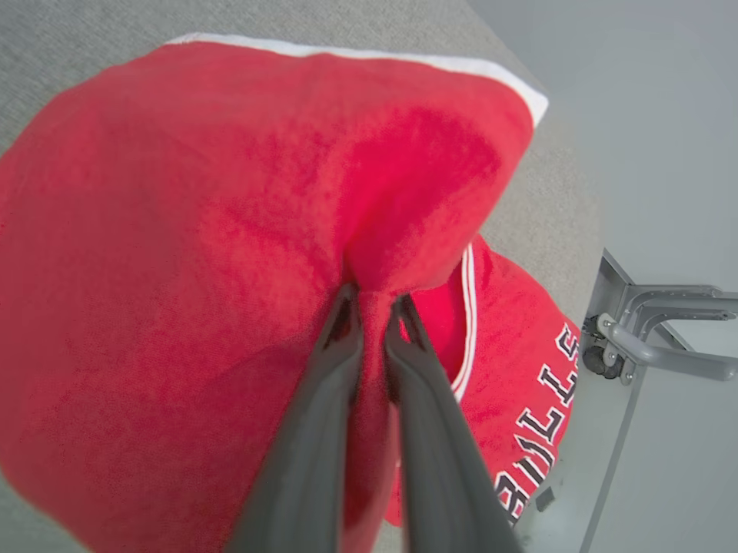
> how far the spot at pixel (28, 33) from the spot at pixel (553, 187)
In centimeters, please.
35.4 centimeters
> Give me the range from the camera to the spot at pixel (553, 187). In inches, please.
13.0 inches
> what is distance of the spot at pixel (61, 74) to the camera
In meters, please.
0.147 meters
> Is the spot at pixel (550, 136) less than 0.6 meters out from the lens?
yes
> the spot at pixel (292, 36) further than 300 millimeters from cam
no
